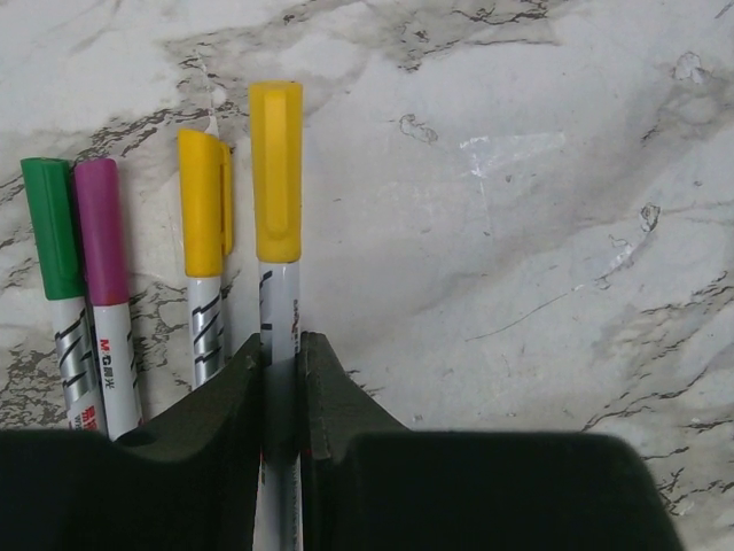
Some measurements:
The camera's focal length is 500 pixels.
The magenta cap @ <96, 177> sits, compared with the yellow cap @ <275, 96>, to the left in the photo.
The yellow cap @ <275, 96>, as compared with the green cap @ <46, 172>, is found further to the right in the image.
